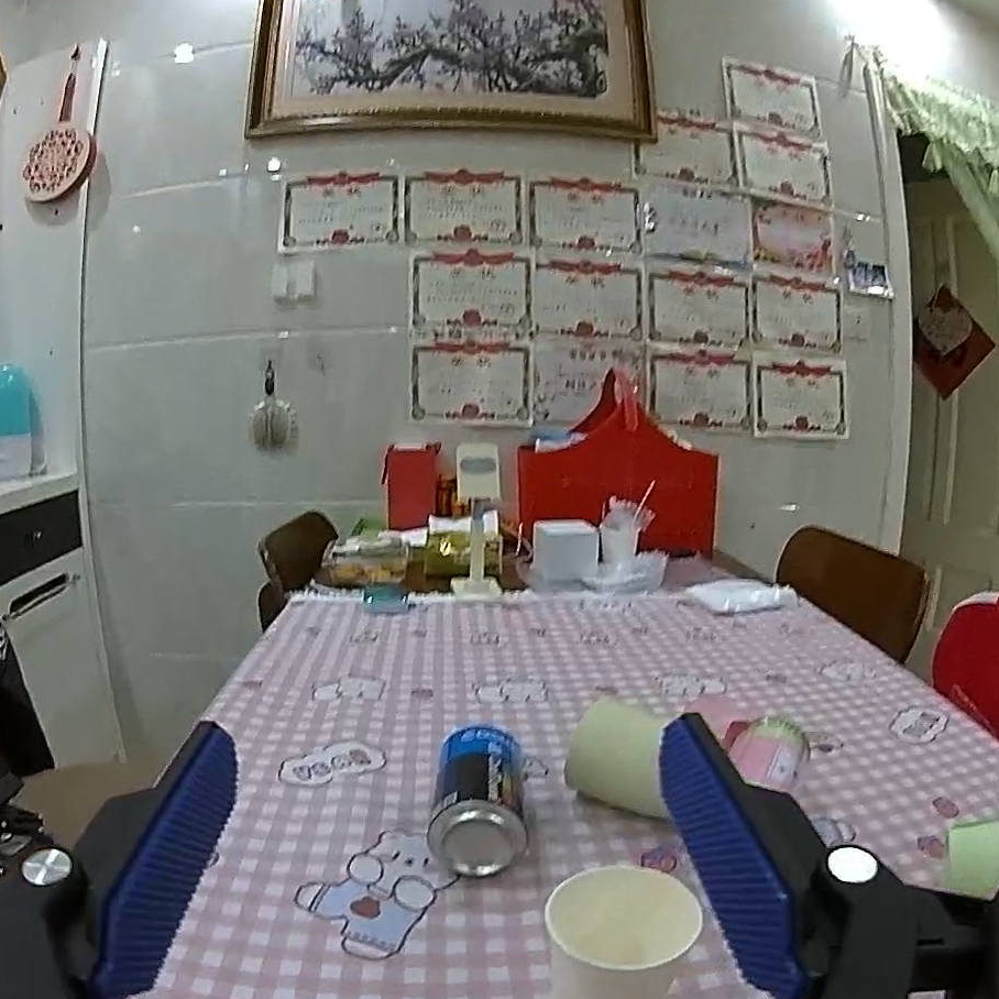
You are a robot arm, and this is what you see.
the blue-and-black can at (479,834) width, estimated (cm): 5.9
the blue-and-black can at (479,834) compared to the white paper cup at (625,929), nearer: white paper cup
